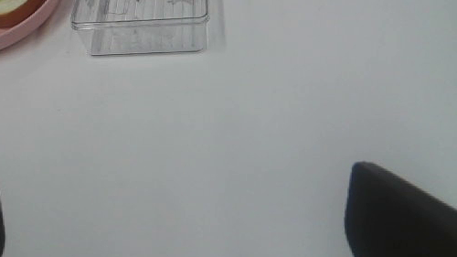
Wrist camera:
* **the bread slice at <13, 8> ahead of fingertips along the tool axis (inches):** 15
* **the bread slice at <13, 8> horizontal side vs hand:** left
